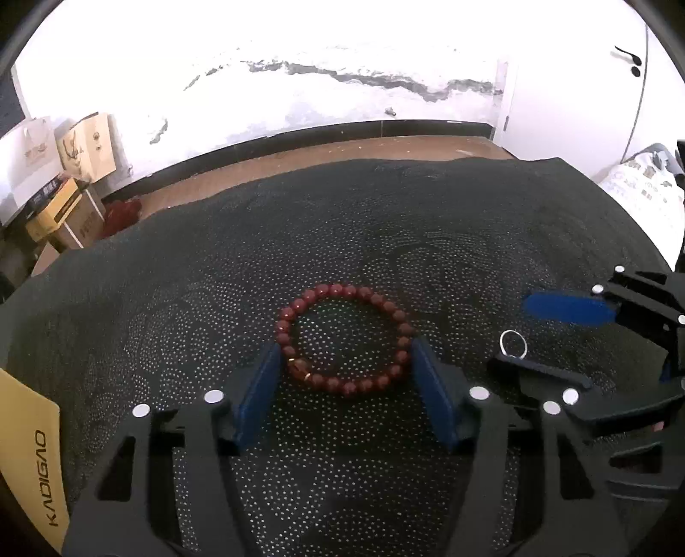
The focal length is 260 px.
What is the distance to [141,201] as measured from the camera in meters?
1.080

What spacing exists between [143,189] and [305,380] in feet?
5.160

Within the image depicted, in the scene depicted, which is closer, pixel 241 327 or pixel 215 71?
pixel 241 327

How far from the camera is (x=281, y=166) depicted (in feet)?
3.763

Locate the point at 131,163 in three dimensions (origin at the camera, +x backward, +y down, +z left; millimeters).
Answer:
(-958, -612, 1136)

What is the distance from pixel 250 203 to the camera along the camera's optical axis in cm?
20.2

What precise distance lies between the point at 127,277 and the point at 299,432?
179 mm

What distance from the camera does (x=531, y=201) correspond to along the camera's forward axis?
0.674ft

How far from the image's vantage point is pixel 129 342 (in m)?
0.124

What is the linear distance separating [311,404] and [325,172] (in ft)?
0.642

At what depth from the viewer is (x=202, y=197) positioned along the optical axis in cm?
102.9

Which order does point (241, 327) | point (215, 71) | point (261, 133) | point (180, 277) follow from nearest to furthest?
point (241, 327), point (180, 277), point (215, 71), point (261, 133)

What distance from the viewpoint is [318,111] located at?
1.138m

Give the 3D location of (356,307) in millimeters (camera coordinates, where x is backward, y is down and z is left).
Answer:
(-139, 16, -7)

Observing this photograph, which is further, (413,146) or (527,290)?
(413,146)

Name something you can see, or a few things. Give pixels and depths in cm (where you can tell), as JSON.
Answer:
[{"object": "red bead bracelet", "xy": [343, 341]}, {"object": "patterned fabric", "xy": [642, 189]}, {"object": "yellow box lettered KADIGAO", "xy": [30, 454]}, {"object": "ring", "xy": [513, 344]}, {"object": "dark dotted cloth", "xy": [300, 223], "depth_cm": 18.3}]

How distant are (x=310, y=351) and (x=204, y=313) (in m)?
0.068

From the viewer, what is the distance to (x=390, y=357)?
12.1 centimetres
